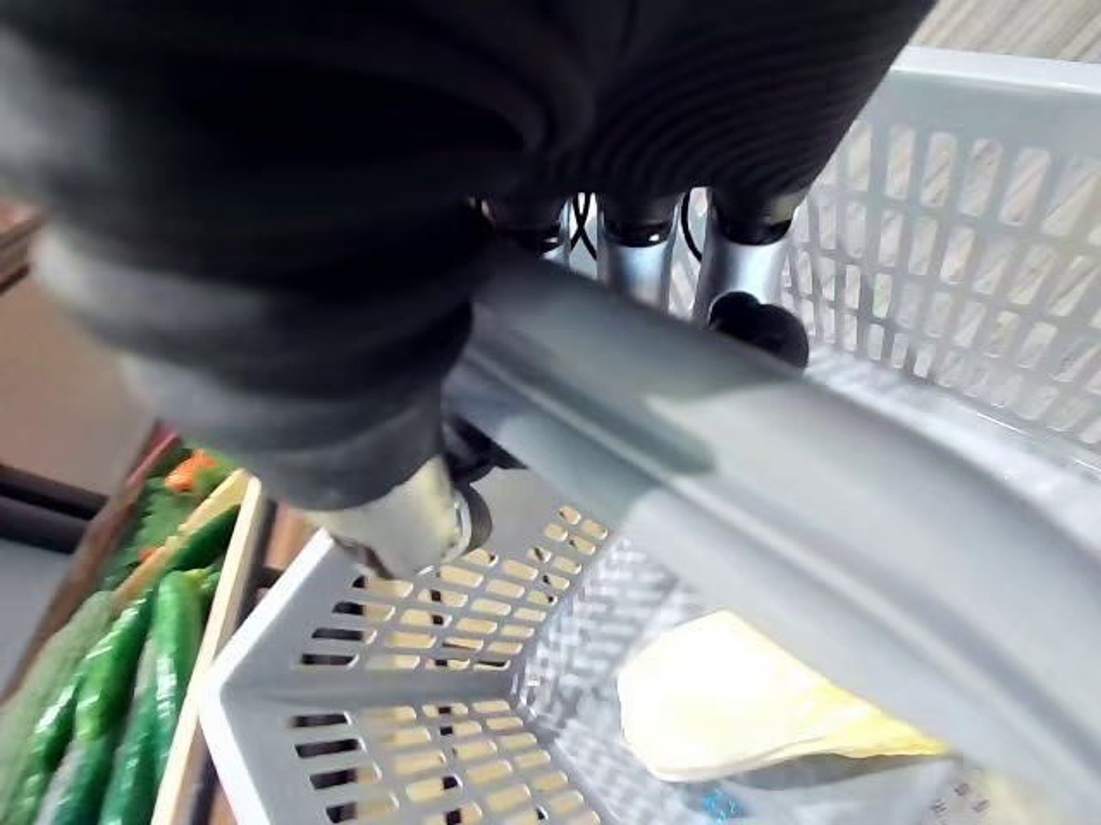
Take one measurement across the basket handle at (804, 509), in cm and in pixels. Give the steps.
True size ≈ 3.3 cm
Endpoints: (746, 618), (860, 408)
Size in pixels = √((860 − 746)² + (618 − 408)²) = 239 px
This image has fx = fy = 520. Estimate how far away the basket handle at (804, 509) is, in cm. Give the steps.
Depth = focal length × true size ÷ size in pixels = 520 × 3.3 ÷ 239 = 7.2 cm
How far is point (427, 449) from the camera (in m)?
0.078
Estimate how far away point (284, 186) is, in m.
0.043
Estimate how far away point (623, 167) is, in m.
0.077
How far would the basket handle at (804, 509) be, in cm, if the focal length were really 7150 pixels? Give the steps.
Depth = focal length × true size ÷ size in pixels = 7150 × 3.3 ÷ 239 = 98.7 cm
